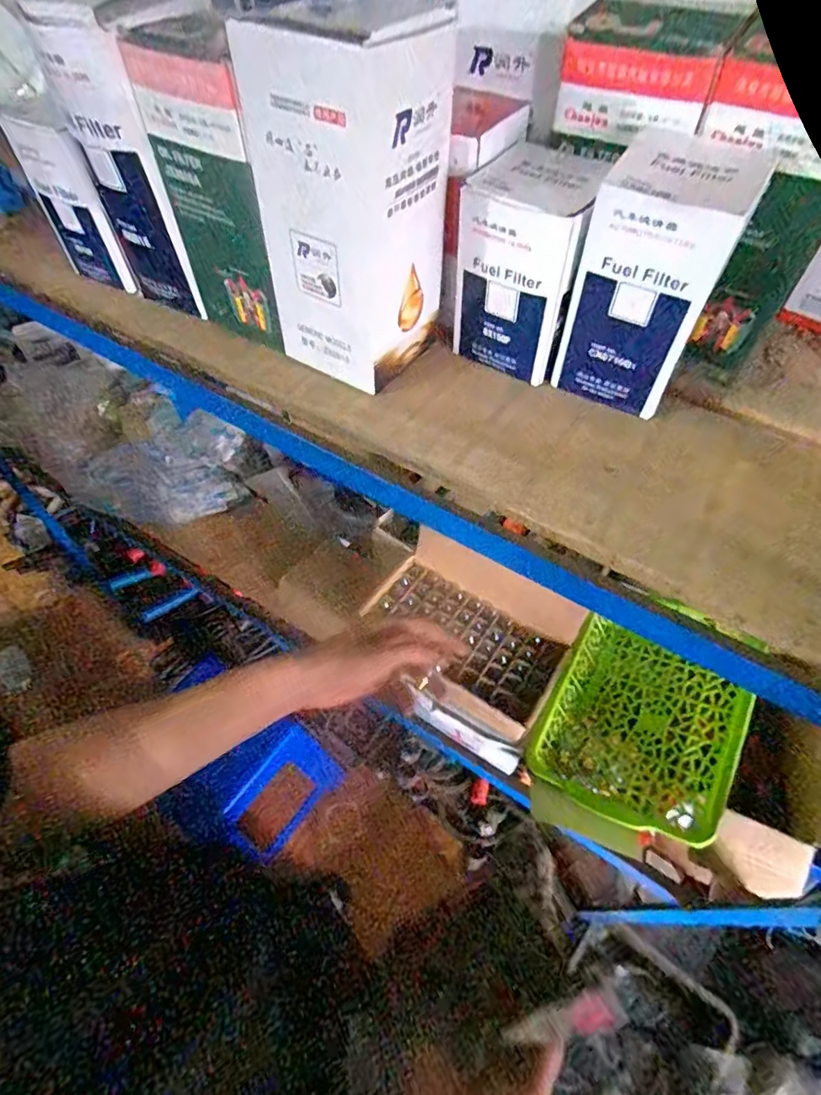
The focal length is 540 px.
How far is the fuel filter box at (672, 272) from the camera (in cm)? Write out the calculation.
Endpoints: (706, 138), (578, 396)
True size ≈ 20.8 cm
Apparent size = √((706 − 578)² + (396 − 138)²) = 288 px
Distance from the camera = focal length × true size / apparent size = 540 × 20.8 / 288 = 39.0 cm
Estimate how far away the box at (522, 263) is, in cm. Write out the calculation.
Endpoints: (545, 146), (479, 363)
True size ≈ 17.6 cm
Apparent size = √((545 − 479)² + (363 − 146)²) = 227 px
Distance from the camera = focal length × true size / apparent size = 540 × 17.6 / 227 = 41.9 cm
